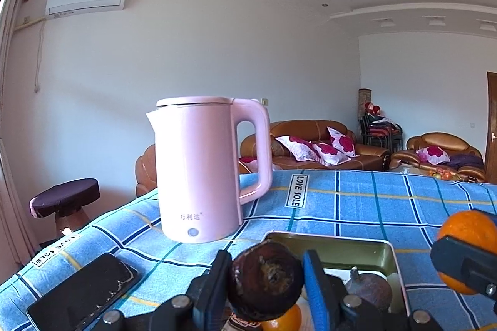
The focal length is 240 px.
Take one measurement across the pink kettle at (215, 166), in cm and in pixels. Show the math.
True size ≈ 18.0 cm
Edges: (156, 174), (271, 159)
Size in the image = √((271 - 156)² + (174 - 159)²) = 116 px
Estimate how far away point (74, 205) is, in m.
1.208
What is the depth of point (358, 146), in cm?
334.1
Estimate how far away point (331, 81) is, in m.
3.460
